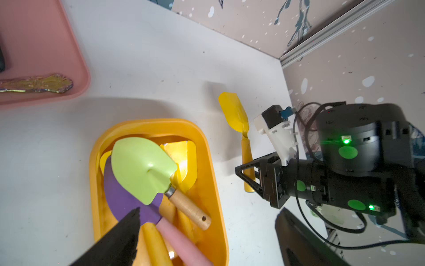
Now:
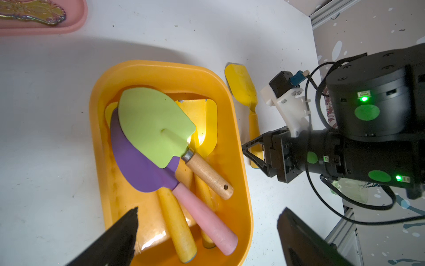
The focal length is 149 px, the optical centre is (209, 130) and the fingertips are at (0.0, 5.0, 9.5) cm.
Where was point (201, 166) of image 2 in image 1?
[181, 200]
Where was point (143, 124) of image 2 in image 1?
[132, 167]
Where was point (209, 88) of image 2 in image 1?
[189, 132]
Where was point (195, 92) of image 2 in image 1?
[177, 135]
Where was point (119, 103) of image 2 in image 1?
[112, 151]
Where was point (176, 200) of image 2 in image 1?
[159, 234]
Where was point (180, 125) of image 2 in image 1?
[164, 165]
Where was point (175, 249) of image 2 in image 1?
out of view
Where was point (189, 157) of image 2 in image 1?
[171, 193]
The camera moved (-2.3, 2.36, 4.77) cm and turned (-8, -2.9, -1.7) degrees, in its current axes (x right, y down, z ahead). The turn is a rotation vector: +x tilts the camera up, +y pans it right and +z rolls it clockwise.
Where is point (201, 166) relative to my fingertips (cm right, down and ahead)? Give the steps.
Match in image 1: (181, 200)
Lens distortion: small, but non-square pixels can throw off triangulation
Depth ≈ 20.6 cm
Right of the camera ≈ -1.2 cm
Down from the camera ≈ 4.7 cm
Offset = (right, down, depth) − fingertips = (-1.2, 4.7, 20.6) − (0.0, 5.0, 9.5) = (-1.2, -0.3, 11.1) cm
Between the fingers? no
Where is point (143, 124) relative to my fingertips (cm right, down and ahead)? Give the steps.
Match in image 1: (132, 167)
Lens distortion: small, but non-square pixels can throw off triangulation
Depth ≈ 18.5 cm
Right of the camera = (x − centre x) × depth / focal length = (143 − 209) × 18.5 / 149 = -8.2 cm
Down from the camera = (y − centre y) × depth / focal length = (124 − 130) × 18.5 / 149 = -0.7 cm
Offset = (right, down, depth) − fingertips = (-8.2, -0.7, 18.5) − (0.0, 5.0, 9.5) = (-8.2, -5.7, 9.0) cm
Between the fingers? no
